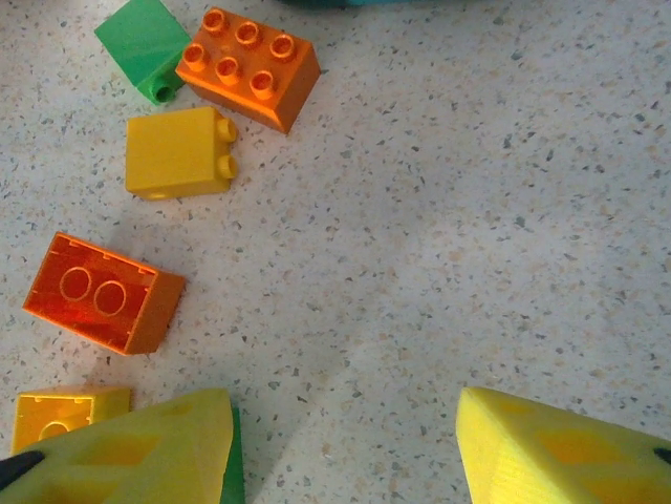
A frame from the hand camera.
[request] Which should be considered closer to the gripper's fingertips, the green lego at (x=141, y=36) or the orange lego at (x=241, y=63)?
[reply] The orange lego.
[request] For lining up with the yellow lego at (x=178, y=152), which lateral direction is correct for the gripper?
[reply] Left.
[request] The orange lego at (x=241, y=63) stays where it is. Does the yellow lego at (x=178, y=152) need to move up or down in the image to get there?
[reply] Up.
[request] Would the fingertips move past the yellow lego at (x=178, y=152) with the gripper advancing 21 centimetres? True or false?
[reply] True.
